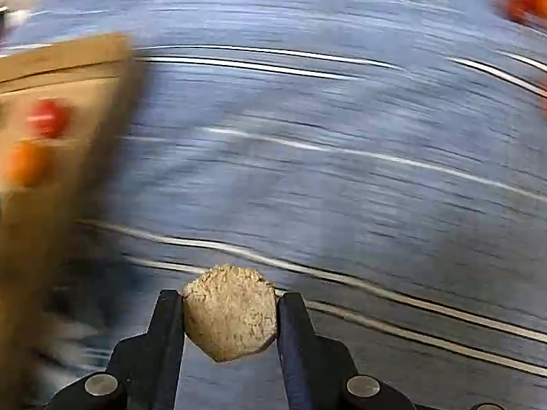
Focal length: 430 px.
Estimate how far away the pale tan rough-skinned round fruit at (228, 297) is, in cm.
11.8
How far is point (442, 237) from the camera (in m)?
0.181
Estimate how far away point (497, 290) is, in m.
0.160
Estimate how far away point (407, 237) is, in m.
0.187
